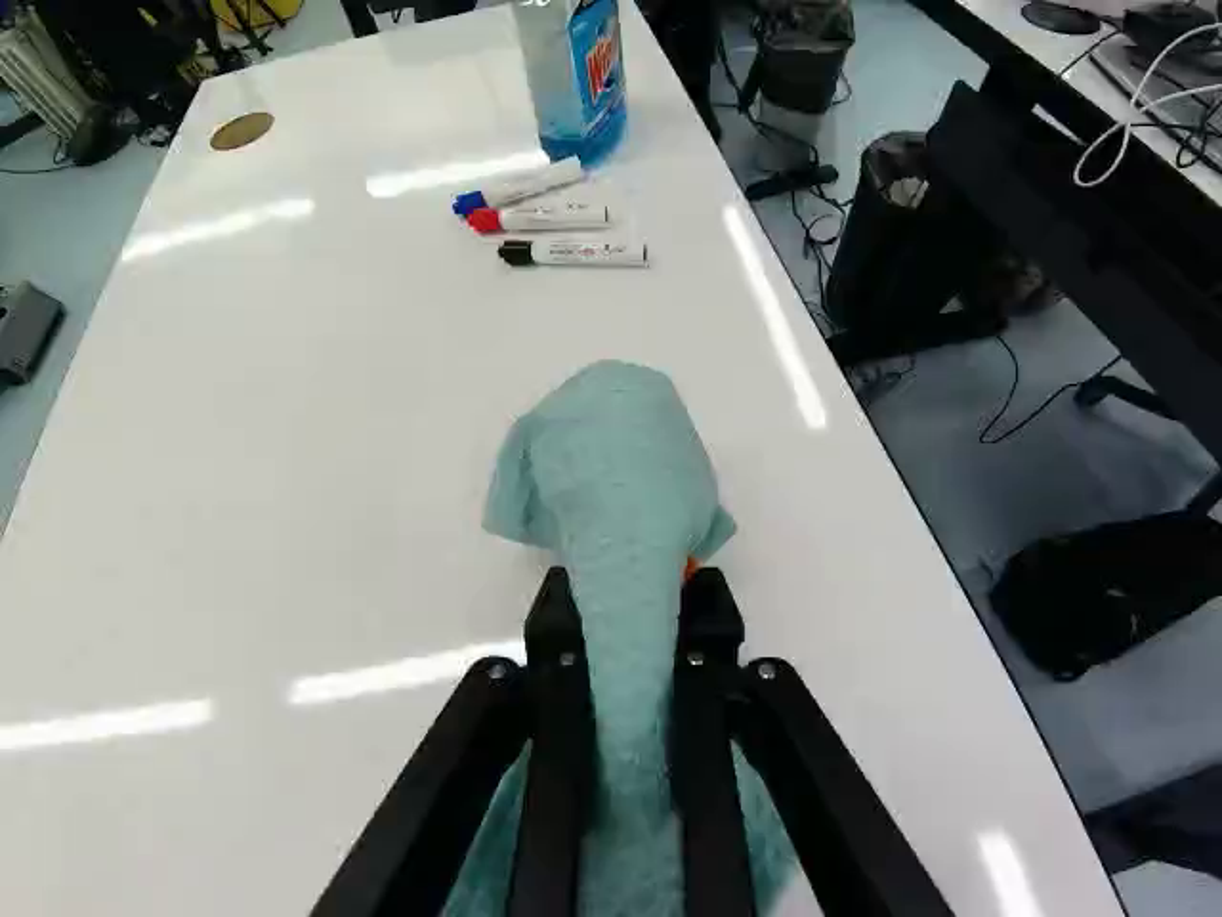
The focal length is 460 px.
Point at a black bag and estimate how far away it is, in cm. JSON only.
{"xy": [1079, 597], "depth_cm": 76.8}
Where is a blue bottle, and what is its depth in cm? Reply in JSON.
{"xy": [569, 37], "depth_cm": 34.5}
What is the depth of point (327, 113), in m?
0.51
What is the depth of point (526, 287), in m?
0.36
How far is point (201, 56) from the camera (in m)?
2.21
